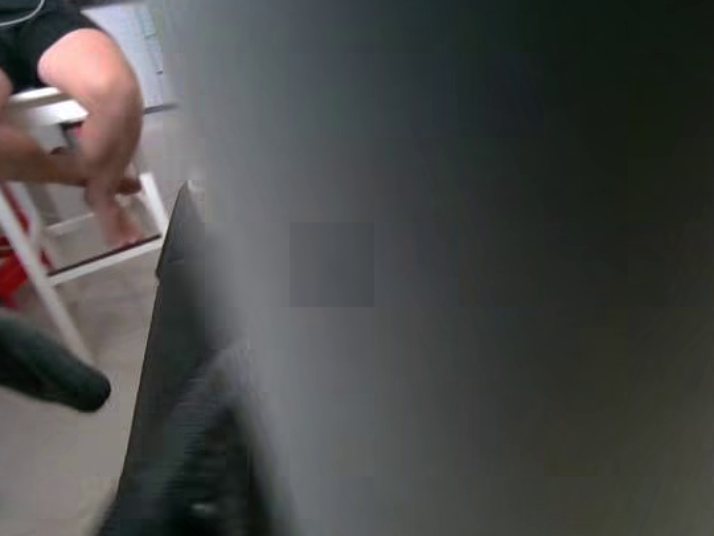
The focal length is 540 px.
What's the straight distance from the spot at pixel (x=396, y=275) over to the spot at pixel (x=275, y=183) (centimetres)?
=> 1.7 cm.
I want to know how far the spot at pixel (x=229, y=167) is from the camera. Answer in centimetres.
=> 6.0 cm.
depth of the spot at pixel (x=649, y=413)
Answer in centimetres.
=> 6.2 cm.
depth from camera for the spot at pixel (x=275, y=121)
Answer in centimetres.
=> 5.7 cm.
